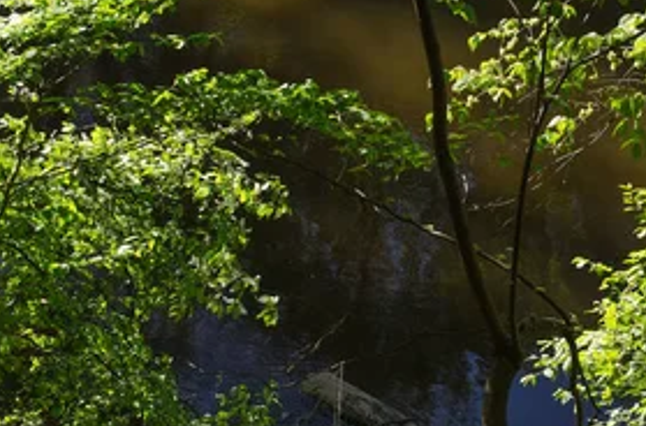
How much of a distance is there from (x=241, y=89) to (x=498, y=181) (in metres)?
7.64

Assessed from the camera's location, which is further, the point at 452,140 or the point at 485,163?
the point at 485,163

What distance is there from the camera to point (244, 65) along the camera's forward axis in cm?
1569

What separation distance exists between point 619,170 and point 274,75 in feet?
14.8

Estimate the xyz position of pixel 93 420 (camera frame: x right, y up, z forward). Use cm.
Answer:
(-120, -109, 665)

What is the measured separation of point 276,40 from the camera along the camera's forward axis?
54.4 ft

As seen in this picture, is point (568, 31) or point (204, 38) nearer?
point (568, 31)

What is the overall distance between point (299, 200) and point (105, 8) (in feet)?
24.6

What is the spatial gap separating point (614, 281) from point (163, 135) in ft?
8.02

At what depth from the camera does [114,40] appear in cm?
643

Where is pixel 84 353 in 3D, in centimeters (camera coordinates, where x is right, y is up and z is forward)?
(-114, -67, 603)

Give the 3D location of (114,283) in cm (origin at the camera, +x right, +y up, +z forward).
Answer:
(-127, -43, 765)

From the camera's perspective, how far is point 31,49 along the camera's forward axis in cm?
592

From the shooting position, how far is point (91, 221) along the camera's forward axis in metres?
6.02

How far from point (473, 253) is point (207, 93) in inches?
125

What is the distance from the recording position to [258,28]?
1692 centimetres

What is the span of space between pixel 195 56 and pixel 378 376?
22.1 ft

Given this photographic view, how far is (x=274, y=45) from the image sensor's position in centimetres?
1641

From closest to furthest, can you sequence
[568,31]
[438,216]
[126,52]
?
[568,31] < [126,52] < [438,216]

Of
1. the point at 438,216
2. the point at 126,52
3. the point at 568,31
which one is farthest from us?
the point at 438,216

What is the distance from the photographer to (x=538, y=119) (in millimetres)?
3341

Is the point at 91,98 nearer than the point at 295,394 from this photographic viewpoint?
Yes

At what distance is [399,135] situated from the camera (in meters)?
5.98
